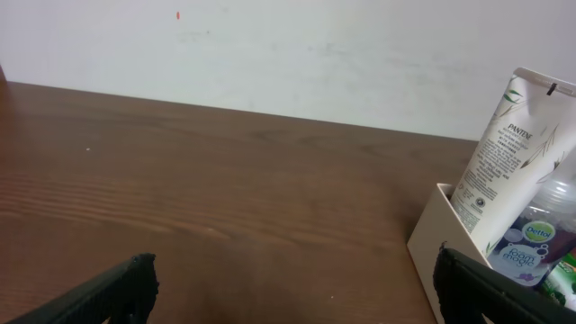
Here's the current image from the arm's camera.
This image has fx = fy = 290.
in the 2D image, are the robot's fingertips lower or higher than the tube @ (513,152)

In the 2D image, the robot's fingertips appear lower than the tube @ (513,152).

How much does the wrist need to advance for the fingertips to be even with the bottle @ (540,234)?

13.7 centimeters from the fingertips.

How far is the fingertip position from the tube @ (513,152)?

It's 22.2 centimeters.

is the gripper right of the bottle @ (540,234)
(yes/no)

no

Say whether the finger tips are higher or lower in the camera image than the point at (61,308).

In the camera image, the finger tips appear higher than the point at (61,308).

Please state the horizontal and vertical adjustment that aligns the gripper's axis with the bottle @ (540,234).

Move the gripper 22.7 centimeters right and 10.2 centimeters down.

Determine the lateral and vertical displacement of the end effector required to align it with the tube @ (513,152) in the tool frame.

To center the tube @ (513,152) on the tool axis, the gripper moves 17.4 centimeters right and 2.0 centimeters down.

